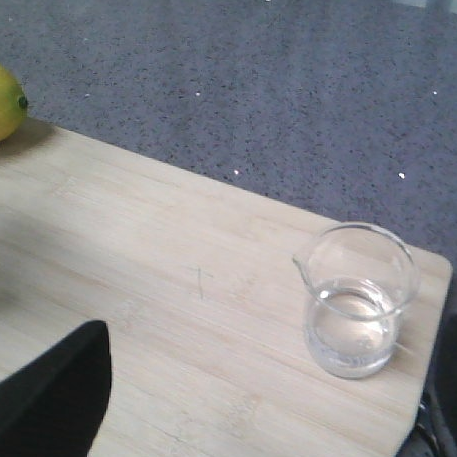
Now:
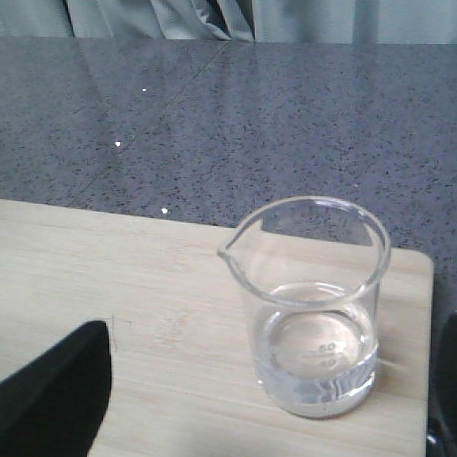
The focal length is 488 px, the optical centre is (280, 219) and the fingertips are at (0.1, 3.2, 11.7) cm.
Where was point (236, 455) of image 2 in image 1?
[284, 391]
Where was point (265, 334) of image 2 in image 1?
[314, 312]
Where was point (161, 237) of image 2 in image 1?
[236, 204]
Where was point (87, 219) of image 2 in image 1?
[177, 176]
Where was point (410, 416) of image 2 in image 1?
[409, 389]
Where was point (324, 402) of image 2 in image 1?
[350, 368]
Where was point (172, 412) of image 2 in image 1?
[241, 352]
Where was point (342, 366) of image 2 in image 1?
[368, 350]
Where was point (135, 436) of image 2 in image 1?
[215, 364]
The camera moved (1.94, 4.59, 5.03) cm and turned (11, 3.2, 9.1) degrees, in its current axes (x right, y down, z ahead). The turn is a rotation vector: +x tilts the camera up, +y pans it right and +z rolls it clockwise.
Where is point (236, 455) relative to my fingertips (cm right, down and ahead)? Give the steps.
Match in image 1: (284, 391)
Lens distortion: small
Without the rotation = (284, 391) rotated by (-11, -3.2, -9.1) degrees = (293, 504)
Parallax in x = 293 - 236 = 57 px
Pixels from centre = 293 - 280 = 13 px
Depth = (focal length * move right - pixels from centre * move ahead) / parallax = (488 * 1.94 - 13 * 5.03) / 57 = (946.72 - 65.39) / 57 = 881.33 / 57 = 15.5 cm
Right of the camera = (x - centre x) * depth / focal length = (236 - 280) * 15.5 / 488 = -1.4 cm
Down from the camera = (y - centre y) * depth / focal length = (455 - 219) * 15.5 / 488 = 7.5 cm
From the fingertips = (right, down, depth) - fingertips = (-1.4, 7.5, 15.5) - (0.1, 3.2, 11.7) = (-1.5, 4.3, 3.8) cm
Between the fingers? no
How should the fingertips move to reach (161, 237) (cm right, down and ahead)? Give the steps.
Match in image 1: (236, 204)
Lens distortion: small
Without the rotation = (236, 204) rotated by (-11, -3.2, -9.1) degrees = (213, 308)
Parallax in y = 308 - 237 = 71 px
Pixels from centre = 308 - 219 = 89 px
Depth = (focal length * move down - pixels from centre * move ahead) / parallax = (488 * 4.59 - 89 * 5.03) / 71 = (2239.92 - 447.67) / 71 = 1792.25 / 71 = 25.2 cm
Right of the camera = (x - centre x) * depth / focal length = (161 - 280) * 25.2 / 488 = -6.1 cm
Down from the camera = (y - centre y) * depth / focal length = (237 - 219) * 25.2 / 488 = 0.9 cm
From the fingertips = (right, down, depth) - fingertips = (-6.1, 0.9, 25.2) - (0.1, 3.2, 11.7) = (-6.2, -2.3, 13.5) cm
Between the fingers? no
